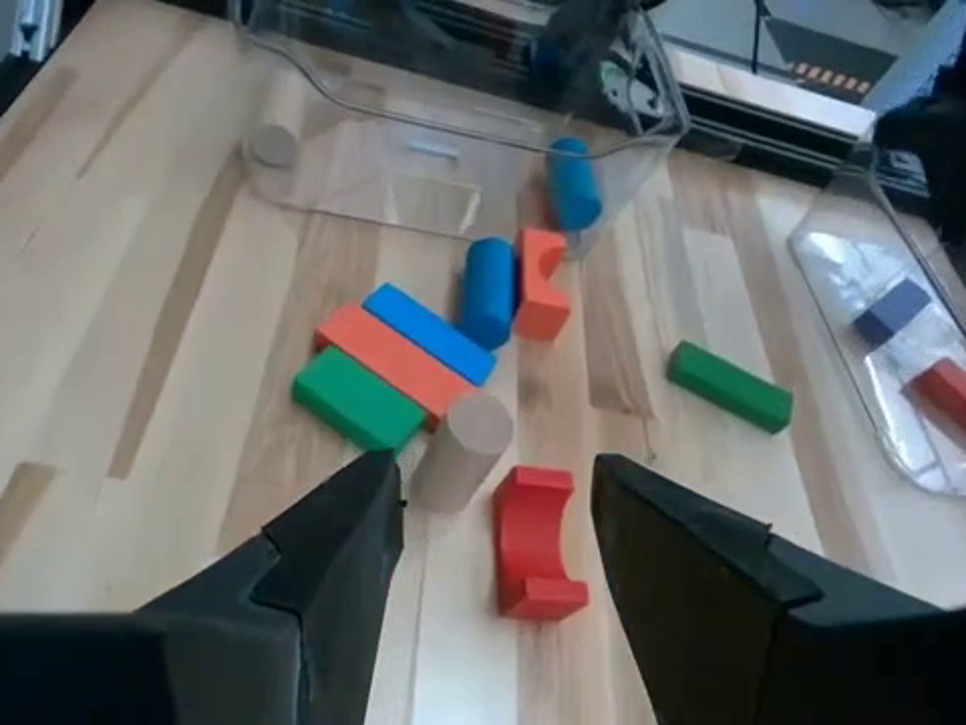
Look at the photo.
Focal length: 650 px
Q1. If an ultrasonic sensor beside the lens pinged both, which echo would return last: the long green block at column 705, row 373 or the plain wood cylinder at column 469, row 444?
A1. the long green block

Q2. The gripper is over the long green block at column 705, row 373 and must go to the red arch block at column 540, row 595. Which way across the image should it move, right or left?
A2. left

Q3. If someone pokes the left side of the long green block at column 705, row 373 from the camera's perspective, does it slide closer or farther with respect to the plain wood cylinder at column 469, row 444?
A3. farther

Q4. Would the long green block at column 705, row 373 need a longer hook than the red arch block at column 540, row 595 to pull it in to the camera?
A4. yes

